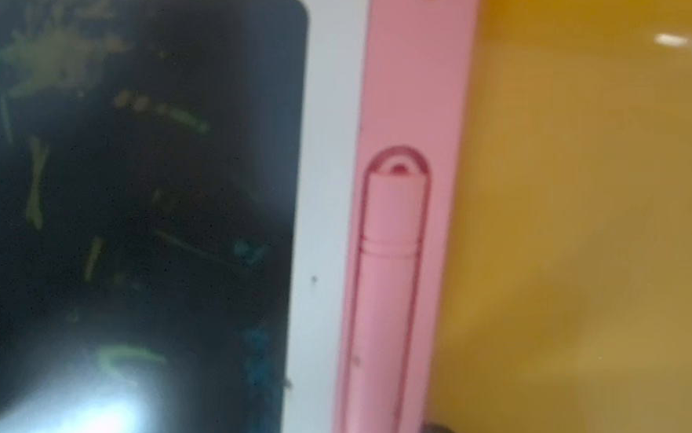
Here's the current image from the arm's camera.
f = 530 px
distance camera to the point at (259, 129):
76 millimetres
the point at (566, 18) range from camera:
82 millimetres
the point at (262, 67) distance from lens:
73 millimetres
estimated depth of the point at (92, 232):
78 millimetres
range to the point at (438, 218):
84 millimetres
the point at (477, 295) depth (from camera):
93 millimetres
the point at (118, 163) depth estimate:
75 millimetres
